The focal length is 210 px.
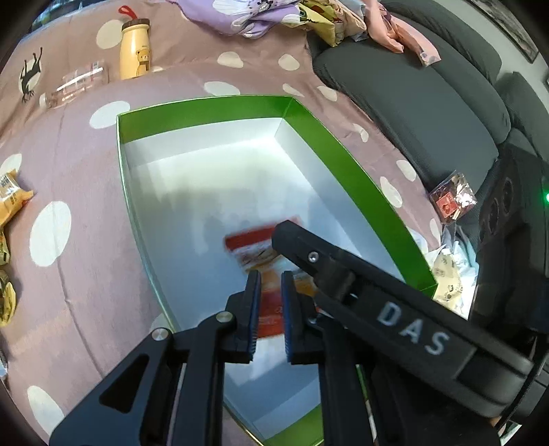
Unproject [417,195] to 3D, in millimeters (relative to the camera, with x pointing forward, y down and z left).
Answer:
(418, -71, -340)

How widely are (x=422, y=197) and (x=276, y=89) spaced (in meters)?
0.434

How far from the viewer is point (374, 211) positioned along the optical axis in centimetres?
19.9

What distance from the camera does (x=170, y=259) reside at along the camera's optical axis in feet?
0.514

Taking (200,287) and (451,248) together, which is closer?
(200,287)

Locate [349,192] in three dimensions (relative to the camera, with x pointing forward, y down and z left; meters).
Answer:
(0.215, -0.034, -0.080)

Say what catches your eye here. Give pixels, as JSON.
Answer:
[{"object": "spotted bed cover", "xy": [78, 274]}]

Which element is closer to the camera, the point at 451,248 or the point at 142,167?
the point at 142,167

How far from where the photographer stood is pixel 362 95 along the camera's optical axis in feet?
1.617

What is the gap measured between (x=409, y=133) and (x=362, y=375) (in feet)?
2.005

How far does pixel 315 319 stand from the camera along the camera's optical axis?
7.4 cm

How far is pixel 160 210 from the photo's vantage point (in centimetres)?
17.4

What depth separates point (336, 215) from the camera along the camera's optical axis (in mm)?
240

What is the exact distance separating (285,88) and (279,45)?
19.5cm

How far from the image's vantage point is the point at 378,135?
0.495 m

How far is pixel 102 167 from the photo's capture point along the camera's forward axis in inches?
6.53

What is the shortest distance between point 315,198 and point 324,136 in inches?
2.95

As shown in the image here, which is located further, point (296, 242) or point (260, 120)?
point (260, 120)
